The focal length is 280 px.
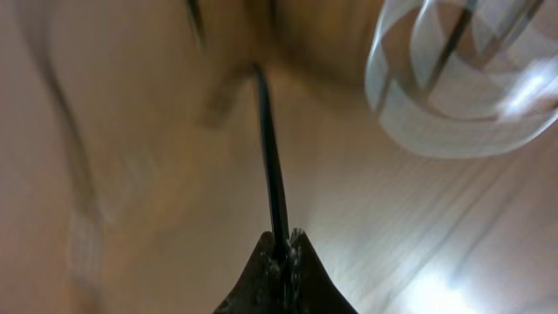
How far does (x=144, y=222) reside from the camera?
249mm

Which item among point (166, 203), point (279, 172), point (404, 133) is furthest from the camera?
point (166, 203)

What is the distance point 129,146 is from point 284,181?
138 millimetres

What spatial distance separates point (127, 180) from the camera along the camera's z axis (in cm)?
24.7

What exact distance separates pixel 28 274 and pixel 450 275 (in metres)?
0.39

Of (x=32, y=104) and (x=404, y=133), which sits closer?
(x=404, y=133)

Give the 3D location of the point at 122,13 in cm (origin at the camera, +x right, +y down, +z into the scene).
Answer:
(-12.6, -11.7, 23.0)

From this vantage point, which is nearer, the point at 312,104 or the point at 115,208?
the point at 312,104

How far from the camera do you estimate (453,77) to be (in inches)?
7.28

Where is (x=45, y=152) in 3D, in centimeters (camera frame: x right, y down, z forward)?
(-21.6, -0.3, 26.3)

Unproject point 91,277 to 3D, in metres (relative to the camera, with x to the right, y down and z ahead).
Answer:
(-0.177, 0.117, 0.268)

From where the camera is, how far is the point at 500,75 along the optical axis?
0.588 feet

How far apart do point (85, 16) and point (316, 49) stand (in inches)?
7.81

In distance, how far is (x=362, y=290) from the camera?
21.4cm

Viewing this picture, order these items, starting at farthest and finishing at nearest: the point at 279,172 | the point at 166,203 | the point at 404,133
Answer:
the point at 166,203
the point at 279,172
the point at 404,133

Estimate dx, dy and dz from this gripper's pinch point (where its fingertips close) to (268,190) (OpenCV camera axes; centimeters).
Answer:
(-0.6, -0.8, 12.6)

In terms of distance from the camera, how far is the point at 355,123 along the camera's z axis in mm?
202

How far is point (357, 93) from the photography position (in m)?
0.20

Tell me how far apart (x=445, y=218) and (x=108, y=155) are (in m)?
0.28

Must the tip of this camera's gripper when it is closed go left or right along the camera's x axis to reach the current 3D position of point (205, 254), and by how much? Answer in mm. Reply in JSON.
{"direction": "left", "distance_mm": 60}

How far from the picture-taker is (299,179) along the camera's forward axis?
215 millimetres

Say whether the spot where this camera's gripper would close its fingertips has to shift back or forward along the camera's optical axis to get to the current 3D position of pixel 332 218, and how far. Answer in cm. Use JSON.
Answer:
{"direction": "forward", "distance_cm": 11.8}

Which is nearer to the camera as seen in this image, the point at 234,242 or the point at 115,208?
the point at 234,242

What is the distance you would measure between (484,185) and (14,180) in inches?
15.97

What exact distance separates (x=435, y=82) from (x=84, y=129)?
0.29 metres

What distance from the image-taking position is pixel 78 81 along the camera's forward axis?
9.69 inches

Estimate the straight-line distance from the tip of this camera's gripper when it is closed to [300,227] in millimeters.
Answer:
127
